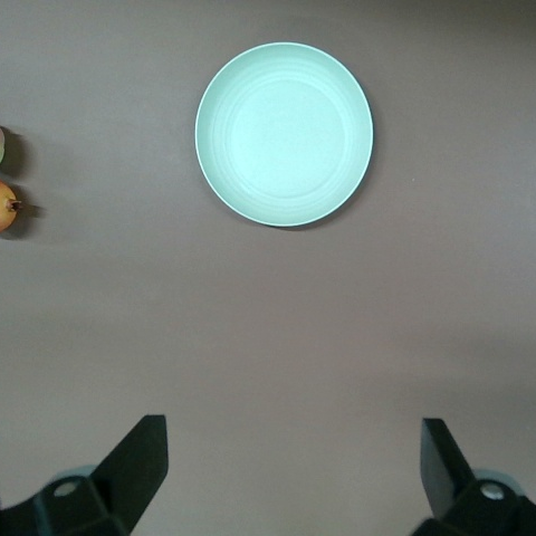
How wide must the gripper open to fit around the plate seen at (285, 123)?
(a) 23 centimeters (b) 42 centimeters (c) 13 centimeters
a
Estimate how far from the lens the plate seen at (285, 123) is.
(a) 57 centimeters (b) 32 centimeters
a
